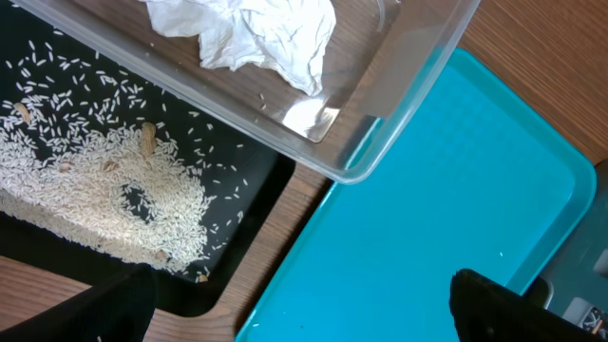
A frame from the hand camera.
In the eye-in-hand camera, the up/down gap between the gripper's aim and the white napkin seen at <271, 33> is 6 cm up.
The off-center distance of the white napkin seen at <271, 33> from the gripper centerline is 3 cm left.
